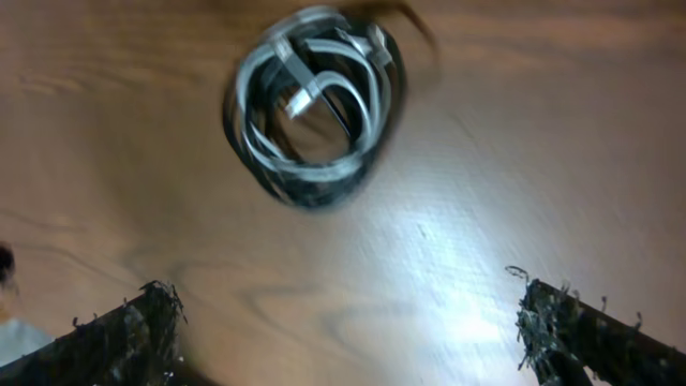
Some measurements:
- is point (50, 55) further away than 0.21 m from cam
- yes
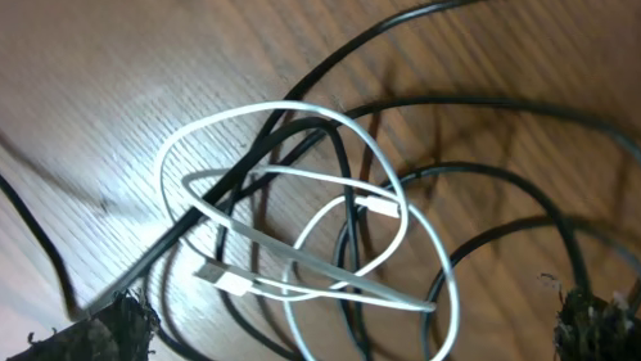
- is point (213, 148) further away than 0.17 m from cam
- yes
